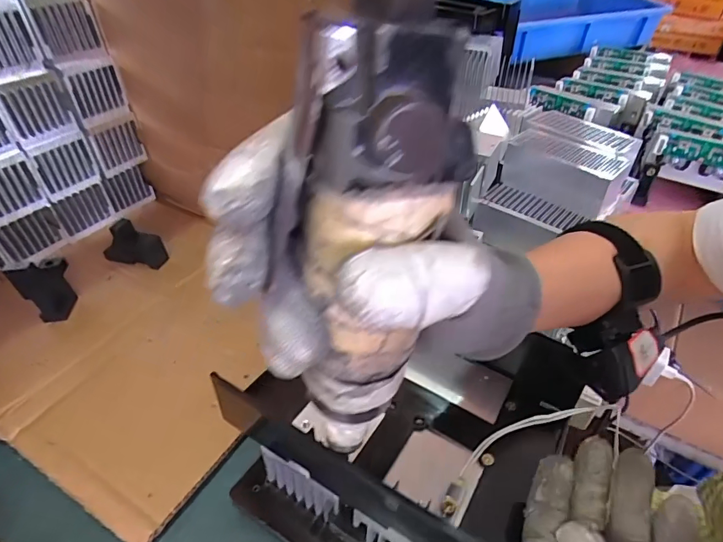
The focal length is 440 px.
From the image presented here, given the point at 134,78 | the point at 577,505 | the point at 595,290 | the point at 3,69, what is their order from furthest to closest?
1. the point at 134,78
2. the point at 3,69
3. the point at 595,290
4. the point at 577,505

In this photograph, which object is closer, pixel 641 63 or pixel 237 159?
pixel 237 159

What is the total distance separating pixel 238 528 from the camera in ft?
0.96

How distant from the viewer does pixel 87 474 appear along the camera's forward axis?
316 mm

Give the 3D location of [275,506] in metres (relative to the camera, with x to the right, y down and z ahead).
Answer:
(-0.051, 0.142, 0.270)

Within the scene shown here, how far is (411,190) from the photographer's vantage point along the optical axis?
0.369ft

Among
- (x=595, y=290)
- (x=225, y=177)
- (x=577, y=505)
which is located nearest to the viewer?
(x=225, y=177)

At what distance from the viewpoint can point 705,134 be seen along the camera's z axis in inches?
21.05

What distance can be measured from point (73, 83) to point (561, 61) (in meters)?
0.86

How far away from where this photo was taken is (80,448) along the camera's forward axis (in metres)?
0.33

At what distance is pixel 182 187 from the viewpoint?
562 millimetres

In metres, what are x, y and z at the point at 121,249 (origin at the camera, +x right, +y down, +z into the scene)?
(-0.244, -0.022, 0.473)

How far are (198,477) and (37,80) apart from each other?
40.0cm

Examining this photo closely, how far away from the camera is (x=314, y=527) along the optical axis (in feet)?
0.85

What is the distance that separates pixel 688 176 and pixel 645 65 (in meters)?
0.30

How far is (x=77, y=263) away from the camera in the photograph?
492mm

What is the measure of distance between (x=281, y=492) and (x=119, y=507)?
0.11m

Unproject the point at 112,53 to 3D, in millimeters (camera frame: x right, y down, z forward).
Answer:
(-263, -232, 491)

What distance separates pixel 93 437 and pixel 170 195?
33.1 centimetres

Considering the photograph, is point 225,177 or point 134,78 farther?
point 134,78

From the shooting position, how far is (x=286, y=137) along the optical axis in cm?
12.0

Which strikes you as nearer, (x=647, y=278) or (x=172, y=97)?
(x=647, y=278)

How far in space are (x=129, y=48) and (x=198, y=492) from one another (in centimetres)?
42.8
